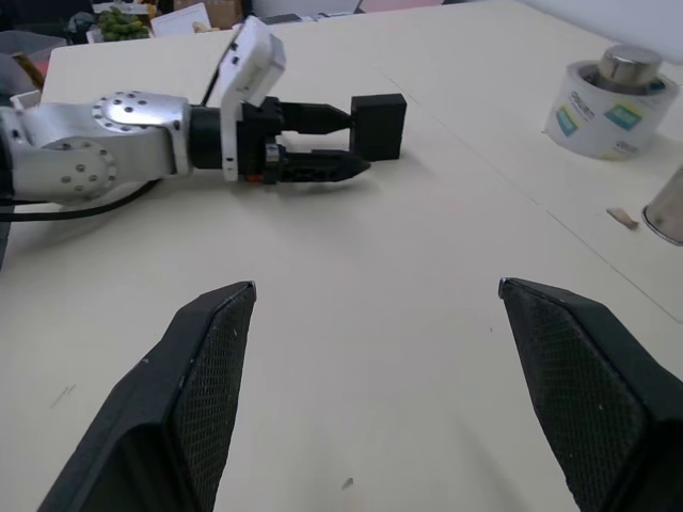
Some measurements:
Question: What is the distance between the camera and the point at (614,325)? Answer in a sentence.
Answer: As far as I can tell, the point at (614,325) is 7.1 centimeters from the camera.

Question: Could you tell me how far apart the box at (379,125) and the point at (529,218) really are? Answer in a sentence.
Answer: Measured point to point, the box at (379,125) and the point at (529,218) are 14.5 centimeters apart.

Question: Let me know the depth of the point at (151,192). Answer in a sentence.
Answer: Along the camera's viewing axis, the point at (151,192) is 34.4 centimeters out.

